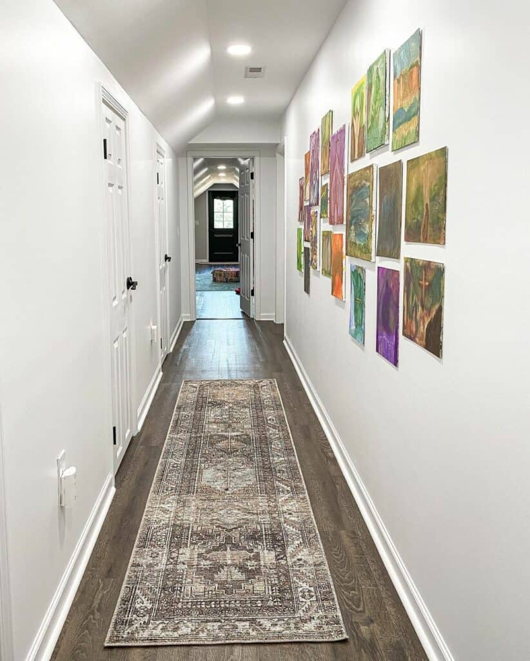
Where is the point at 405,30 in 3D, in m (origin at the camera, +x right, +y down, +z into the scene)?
(0.49, -1.05, 2.33)

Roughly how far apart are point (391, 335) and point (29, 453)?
134 cm

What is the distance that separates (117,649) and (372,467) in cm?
131

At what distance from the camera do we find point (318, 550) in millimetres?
2682

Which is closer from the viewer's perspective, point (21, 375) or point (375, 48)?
point (21, 375)

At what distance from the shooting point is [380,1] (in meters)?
2.69

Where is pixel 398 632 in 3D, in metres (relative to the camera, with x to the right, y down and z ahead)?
(0.43, 0.98, 2.14)

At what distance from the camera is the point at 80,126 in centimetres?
267

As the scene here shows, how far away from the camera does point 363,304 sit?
9.94 ft

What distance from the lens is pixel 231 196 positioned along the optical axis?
19375mm

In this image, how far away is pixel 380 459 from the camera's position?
9.00 ft

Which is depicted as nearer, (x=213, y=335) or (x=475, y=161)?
(x=475, y=161)

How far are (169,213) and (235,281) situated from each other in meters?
6.98

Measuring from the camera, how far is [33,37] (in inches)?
77.6

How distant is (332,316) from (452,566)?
224cm

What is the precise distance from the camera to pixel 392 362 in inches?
98.7

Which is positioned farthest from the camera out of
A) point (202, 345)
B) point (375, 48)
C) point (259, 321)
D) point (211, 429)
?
point (259, 321)

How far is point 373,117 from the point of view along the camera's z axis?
9.05 ft

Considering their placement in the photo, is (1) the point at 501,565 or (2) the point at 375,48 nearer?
(1) the point at 501,565

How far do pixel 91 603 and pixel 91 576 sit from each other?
0.19 m

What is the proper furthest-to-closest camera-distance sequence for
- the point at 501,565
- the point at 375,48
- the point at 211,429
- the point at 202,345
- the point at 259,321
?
the point at 259,321 > the point at 202,345 > the point at 211,429 > the point at 375,48 > the point at 501,565

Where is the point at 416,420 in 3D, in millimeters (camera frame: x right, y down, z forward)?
(507, 300, 2215)

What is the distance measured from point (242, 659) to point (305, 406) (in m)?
2.79
